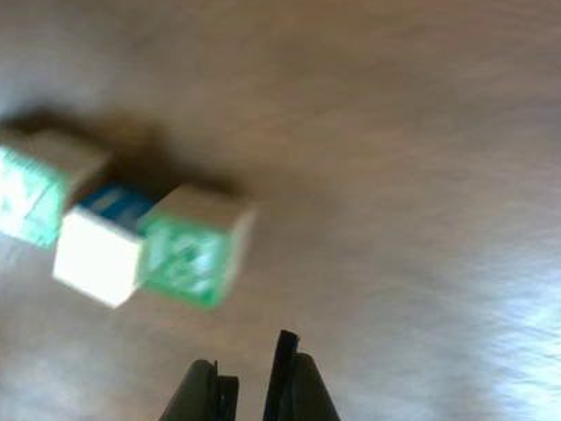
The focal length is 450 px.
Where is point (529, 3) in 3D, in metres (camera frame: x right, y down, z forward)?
(0.069, -0.058, 0.136)

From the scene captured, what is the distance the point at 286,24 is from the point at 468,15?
54 millimetres

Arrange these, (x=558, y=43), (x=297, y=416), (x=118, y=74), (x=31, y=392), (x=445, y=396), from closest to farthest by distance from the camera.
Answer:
(x=297, y=416)
(x=558, y=43)
(x=118, y=74)
(x=445, y=396)
(x=31, y=392)

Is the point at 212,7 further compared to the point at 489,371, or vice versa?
the point at 489,371

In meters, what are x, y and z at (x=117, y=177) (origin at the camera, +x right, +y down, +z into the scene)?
(-0.068, -0.013, 0.179)

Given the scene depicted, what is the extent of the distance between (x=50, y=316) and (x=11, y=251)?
0.039 meters

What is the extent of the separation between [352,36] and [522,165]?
68 mm

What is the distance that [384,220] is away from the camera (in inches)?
6.58

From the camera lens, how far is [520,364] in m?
0.179

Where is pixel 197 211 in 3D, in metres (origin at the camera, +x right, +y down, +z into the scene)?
(-0.030, 0.000, 0.161)

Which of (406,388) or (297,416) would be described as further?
(406,388)

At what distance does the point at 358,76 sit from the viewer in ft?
0.494

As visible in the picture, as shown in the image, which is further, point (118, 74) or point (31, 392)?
point (31, 392)

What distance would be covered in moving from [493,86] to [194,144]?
100mm

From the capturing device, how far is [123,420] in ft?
0.769

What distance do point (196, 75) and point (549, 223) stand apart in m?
0.128

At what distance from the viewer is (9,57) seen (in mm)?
168

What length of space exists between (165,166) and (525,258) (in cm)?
13.3

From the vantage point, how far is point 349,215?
6.64 inches

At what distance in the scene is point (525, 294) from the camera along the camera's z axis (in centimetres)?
16.9

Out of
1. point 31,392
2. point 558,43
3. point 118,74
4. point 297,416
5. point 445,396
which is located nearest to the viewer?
point 297,416

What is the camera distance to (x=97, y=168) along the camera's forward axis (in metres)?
0.171

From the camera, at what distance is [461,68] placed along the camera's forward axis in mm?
145
